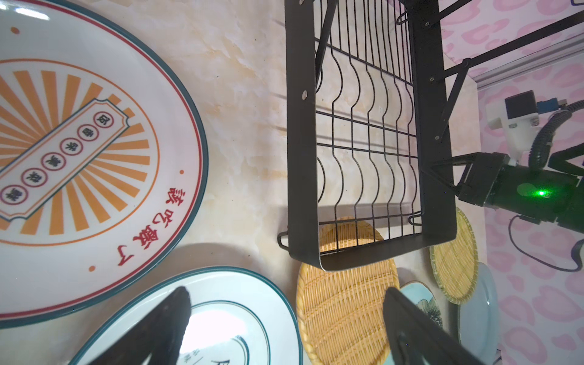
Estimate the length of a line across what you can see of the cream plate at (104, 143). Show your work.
Physical span: about 19.2 cm
Edge pixels: (103, 18), (103, 298)
Span in the image = 298 - 18 = 280 px
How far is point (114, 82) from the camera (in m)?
0.167
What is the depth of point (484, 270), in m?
0.495
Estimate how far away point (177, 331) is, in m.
0.084
